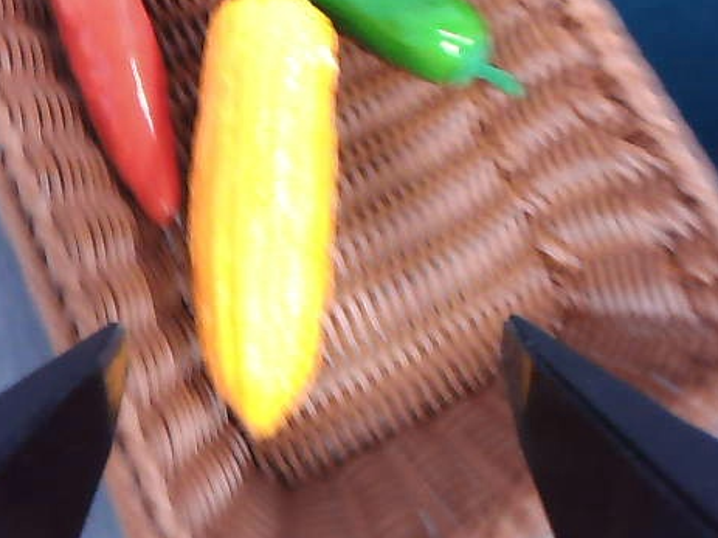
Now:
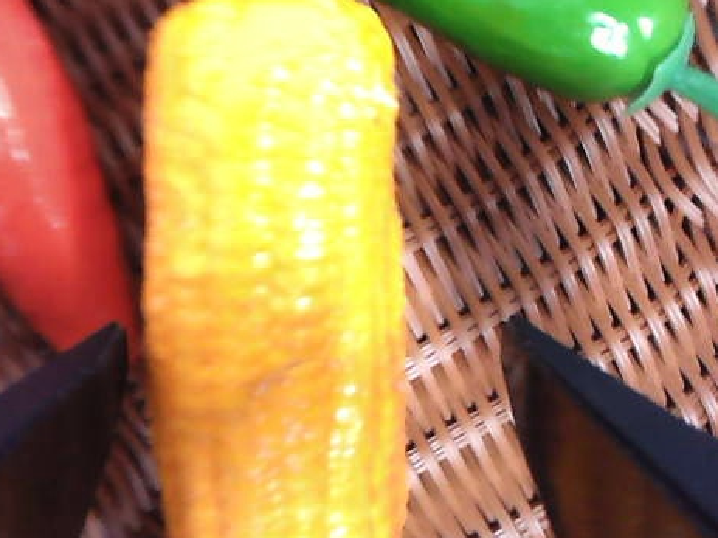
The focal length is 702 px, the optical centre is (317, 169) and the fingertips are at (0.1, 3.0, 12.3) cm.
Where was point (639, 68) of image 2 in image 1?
[464, 62]
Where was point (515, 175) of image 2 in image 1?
[405, 137]
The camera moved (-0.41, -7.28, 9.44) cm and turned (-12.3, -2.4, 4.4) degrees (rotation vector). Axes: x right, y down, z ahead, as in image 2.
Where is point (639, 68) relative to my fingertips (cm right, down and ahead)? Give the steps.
Same point in image 1: (464, 62)
Lens distortion: small
Without the rotation = (464, 62) rotated by (12.3, 2.4, -4.4) degrees = (490, -115)
Parallax in y = -115 - 68 = -183 px
Pixels from centre = -115 - 169 = -284 px
Depth = (focal length * move down - pixels from centre * move ahead) / parallax = (702 * (-7.28) - (-284) * 9.44) / (-183) = (-5110.56 - (-2680.96)) / (-183) = -2429.6 / (-183) = 13.3 cm
Right of the camera = (x - centre x) * depth / focal length = (639 - 317) * 13.3 / 702 = 6.1 cm
Down from the camera = (y - centre y) * depth / focal length = (68 - 169) * 13.3 / 702 = -1.9 cm
From the fingertips = (right, down, depth) - fingertips = (6.1, -1.9, 13.3) - (0.1, 3.0, 12.3) = (6.0, -4.9, 1.0) cm
Between the fingers? no
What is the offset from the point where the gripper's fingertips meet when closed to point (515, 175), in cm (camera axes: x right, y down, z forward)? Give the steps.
Same point in image 1: (405, 137)
Lens distortion: small
Without the rotation = (405, 137) rotated by (12.3, 2.4, -4.4) degrees = (430, -27)
Parallax in y = -27 - 175 = -202 px
Pixels from centre = -27 - 169 = -196 px
Depth = (focal length * move down - pixels from centre * move ahead) / parallax = (702 * (-7.28) - (-196) * 9.44) / (-202) = (-5110.56 - (-1850.24)) / (-202) = -3260.32 / (-202) = 16.1 cm
Right of the camera = (x - centre x) * depth / focal length = (515 - 317) * 16.1 / 702 = 4.5 cm
Down from the camera = (y - centre y) * depth / focal length = (175 - 169) * 16.1 / 702 = 0.1 cm
From the fingertips = (right, down, depth) - fingertips = (4.5, 0.1, 16.1) - (0.1, 3.0, 12.3) = (4.4, -2.9, 3.8) cm
Between the fingers? no
